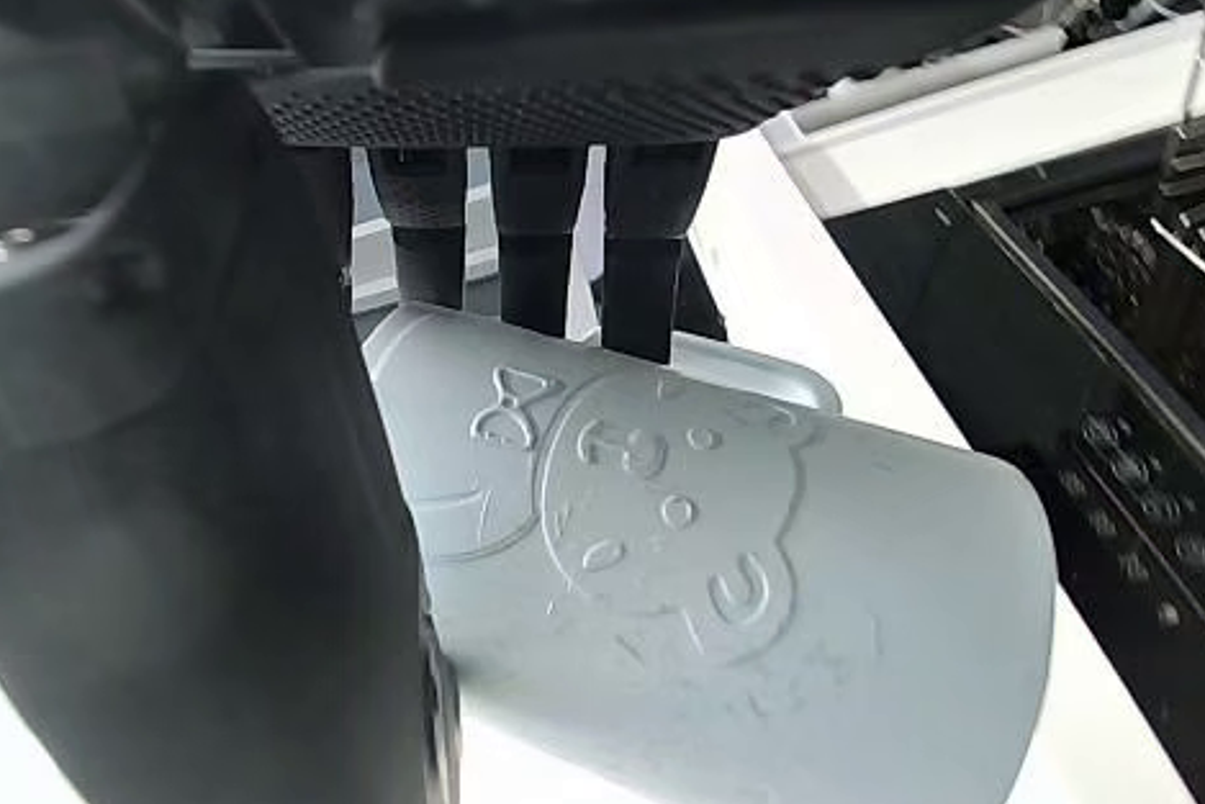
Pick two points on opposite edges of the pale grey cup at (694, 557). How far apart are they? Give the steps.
Actual span ≈ 5.4 cm
Edges: (624, 784), (745, 392)
Apparent span = √((745 − 624)² + (784 − 392)²) = 410 px
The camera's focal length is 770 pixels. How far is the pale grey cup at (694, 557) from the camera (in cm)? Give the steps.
Depth = focal length × actual span / apparent span = 770 × 5.4 / 410 = 10.1 cm
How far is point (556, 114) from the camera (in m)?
0.08
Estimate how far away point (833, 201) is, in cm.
58.3
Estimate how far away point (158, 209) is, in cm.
4.7
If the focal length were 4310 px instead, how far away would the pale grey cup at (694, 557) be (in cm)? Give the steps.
Depth = focal length × actual span / apparent span = 4310 × 5.4 / 410 = 56.8 cm
